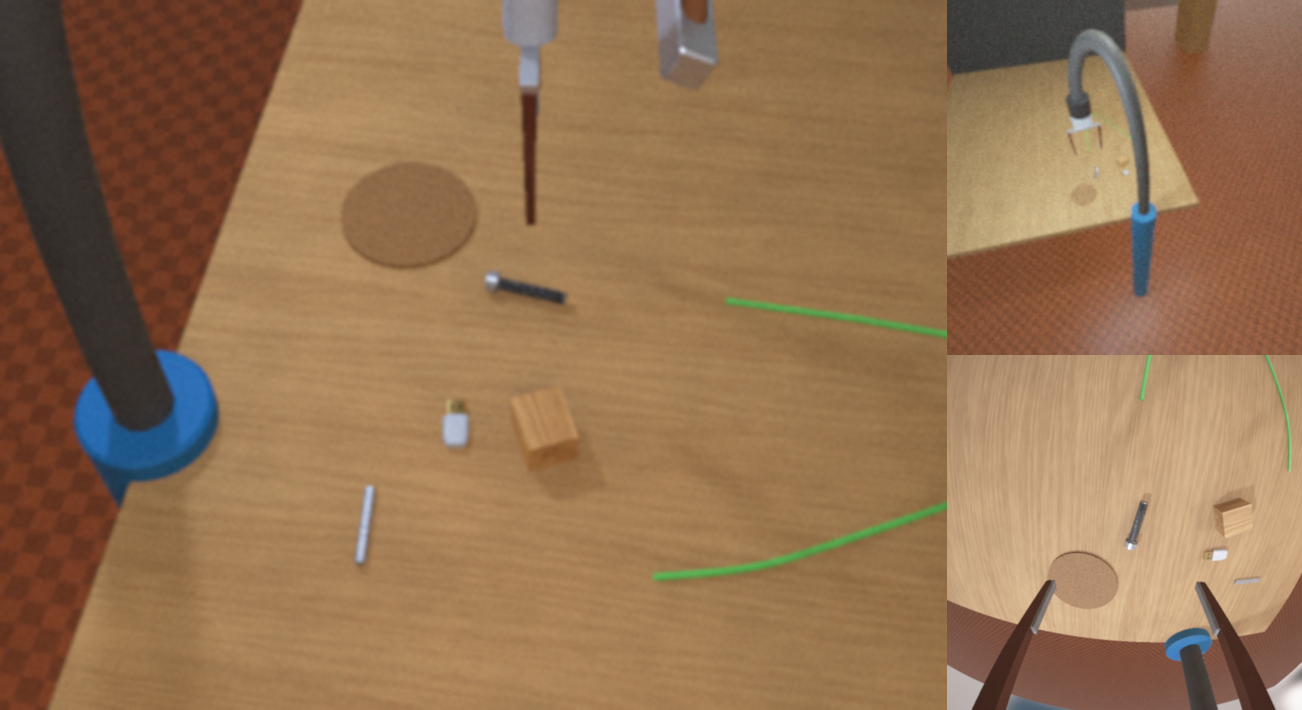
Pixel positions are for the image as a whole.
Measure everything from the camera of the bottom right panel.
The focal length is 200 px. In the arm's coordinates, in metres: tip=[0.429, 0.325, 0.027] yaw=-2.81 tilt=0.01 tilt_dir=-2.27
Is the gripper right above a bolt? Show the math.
Bolt: at (1136, 527)
Where the gripper would land: (1125, 519)
Offset right in the image ~ 0.013 m
Offset up in the image ~ -0.003 m
Image right, in the arm's axes = (cos(yaw), sin(yaw)) = (cos(-2.81), sin(-2.81)) = (-0.946, -0.326)
Image up, in the arm's axes = (-sin(yaw), cos(yaw)) = (0.326, -0.946)
Move = offset right * image right + offset up * image up = 0.013 * (-0.946, -0.326) + (-0.003) * (0.326, -0.946) = (-0.013, -0.001) m
New position = tip + move = (0.429, 0.325) + (-0.013, -0.001) = (0.416, 0.324) m
Distance to move = sqrt((-0.013)**2 + (-0.001)**2) = 0.013 m
Lined up (within 0.02 m)? 0.013 < 0.02, so yes
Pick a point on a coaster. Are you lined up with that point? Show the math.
Coaster: at (1083, 579)
Where the gripper would land: (1125, 519)
Offset right in the image ~ -0.056 m
Offset up in the image ~ -0.085 m
Image right, in the arm's axes = (cos(yaw), sin(yaw)) = (cos(-2.81), sin(-2.81)) = (-0.946, -0.326)
Image up, in the arm's axes = (-sin(yaw), cos(yaw)) = (0.326, -0.946)
Move = offset right * image right + offset up * image up = -0.056 * (-0.946, -0.326) + (-0.085) * (0.326, -0.946) = (0.025, 0.099) m
New position = tip + move = (0.429, 0.325) + (0.025, 0.099) = (0.454, 0.424) m
Distance to move = sqrt(0.025**2 + 0.099**2) = 0.102 m
Lined up (within 0.02 m)? 0.102 >= 0.02, so no
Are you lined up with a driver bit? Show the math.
Driver bit: at (1246, 580)
Where the gripper would land: (1125, 519)
Offset right in the image ~ 0.189 m
Offset up in the image ~ -0.095 m
Image right, in the arm's axes = (cos(yaw), sin(yaw)) = (cos(-2.81), sin(-2.81)) = (-0.946, -0.326)
Image up, in the arm's axes = (-sin(yaw), cos(yaw)) = (0.326, -0.946)
Move = offset right * image right + offset up * image up = 0.189 * (-0.946, -0.326) + (-0.095) * (0.326, -0.946) = (-0.210, 0.028) m
New position = tip + move = (0.429, 0.325) + (-0.210, 0.028) = (0.219, 0.353) m
Distance to move = sqrt((-0.210)**2 + 0.028**2) = 0.212 m
Lined up (within 0.02 m)? 0.212 >= 0.02, so no
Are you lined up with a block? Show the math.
Block: at (1232, 517)
Where the gripper would land: (1125, 519)
Offset right in the image ~ 0.118 m
Offset up in the image ~ 0.015 m
Image right, in the arm's axes = (cos(yaw), sin(yaw)) = (cos(-2.81), sin(-2.81)) = (-0.946, -0.326)
Image up, in the arm's axes = (-sin(yaw), cos(yaw)) = (0.326, -0.946)
Move = offset right * image right + offset up * image up = 0.118 * (-0.946, -0.326) + 0.015 * (0.326, -0.946) = (-0.107, -0.053) m
New position = tip + move = (0.429, 0.325) + (-0.107, -0.053) = (0.322, 0.272) m
Distance to move = sqrt((-0.107)**2 + (-0.053)**2) = 0.119 m
Lined up (within 0.02 m)? 0.119 >= 0.02, so no
